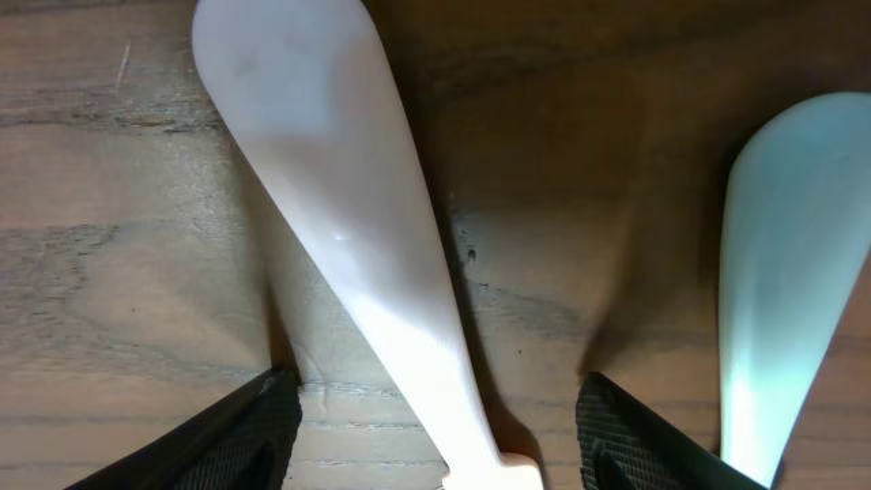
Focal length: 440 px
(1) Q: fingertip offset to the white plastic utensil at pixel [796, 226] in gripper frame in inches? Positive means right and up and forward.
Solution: [+2.2, +1.8, -0.4]
